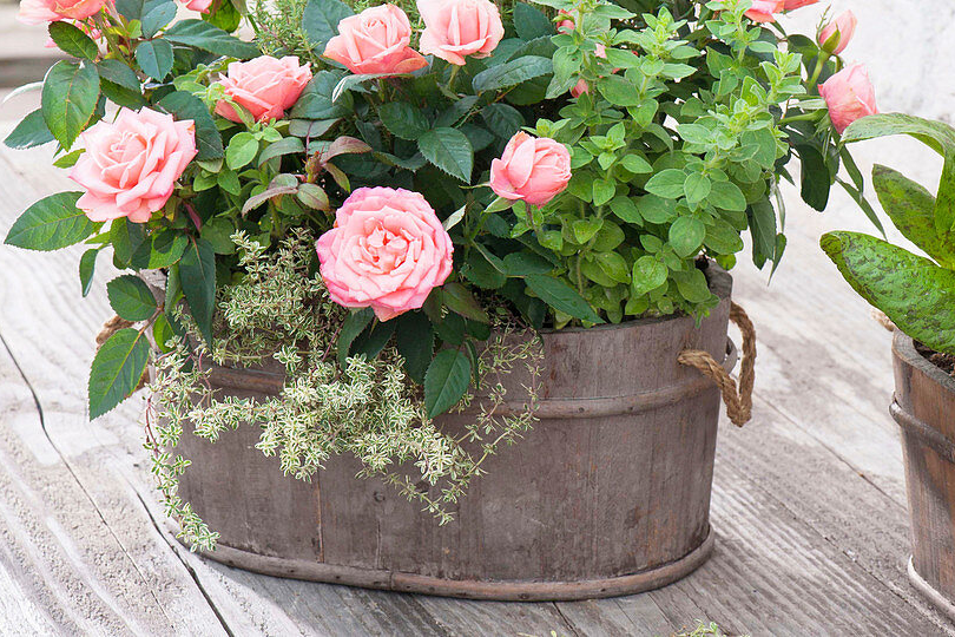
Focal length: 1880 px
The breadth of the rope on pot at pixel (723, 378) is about 0.035 m.
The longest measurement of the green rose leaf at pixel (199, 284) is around 0.049 m.
